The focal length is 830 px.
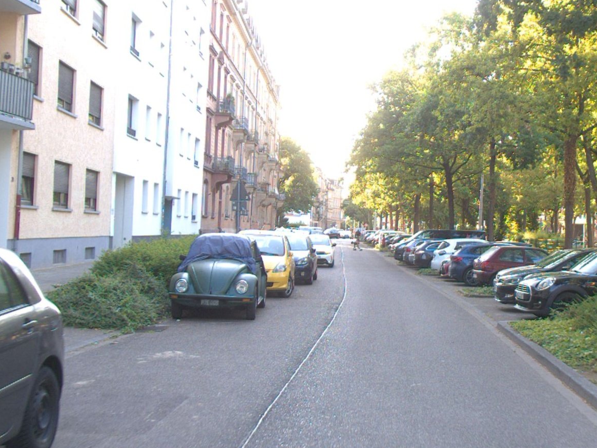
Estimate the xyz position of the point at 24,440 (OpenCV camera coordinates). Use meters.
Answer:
(-1.78, 1.35, 5.60)

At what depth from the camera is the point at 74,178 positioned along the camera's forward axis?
2606 cm

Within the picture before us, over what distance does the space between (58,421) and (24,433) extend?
283 mm

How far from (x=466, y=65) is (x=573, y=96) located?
3.38 meters

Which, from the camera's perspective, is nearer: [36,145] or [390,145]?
[36,145]

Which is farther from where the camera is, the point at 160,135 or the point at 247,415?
the point at 160,135

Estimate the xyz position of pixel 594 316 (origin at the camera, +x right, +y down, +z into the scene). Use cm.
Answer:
(413, 123, 1122)

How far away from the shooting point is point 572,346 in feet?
34.6

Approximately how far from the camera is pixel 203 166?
4960cm

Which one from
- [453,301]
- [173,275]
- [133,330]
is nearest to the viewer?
[133,330]

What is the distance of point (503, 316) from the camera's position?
16818 mm

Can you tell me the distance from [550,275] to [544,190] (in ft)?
150

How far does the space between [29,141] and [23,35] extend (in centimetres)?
253

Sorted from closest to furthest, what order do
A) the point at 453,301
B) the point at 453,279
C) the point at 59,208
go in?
the point at 453,301 < the point at 59,208 < the point at 453,279

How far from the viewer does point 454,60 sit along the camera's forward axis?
23.5 meters

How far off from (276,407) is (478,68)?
1683cm

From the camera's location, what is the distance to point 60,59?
2444 centimetres

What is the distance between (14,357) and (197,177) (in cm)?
4283

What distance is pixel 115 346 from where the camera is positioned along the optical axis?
38.1 ft

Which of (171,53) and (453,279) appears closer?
(453,279)

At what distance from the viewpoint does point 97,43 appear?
28.1 m

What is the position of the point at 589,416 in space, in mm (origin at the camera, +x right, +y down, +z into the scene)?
(2530, 1604, 6994)

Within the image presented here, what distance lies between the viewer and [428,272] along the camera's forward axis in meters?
35.5
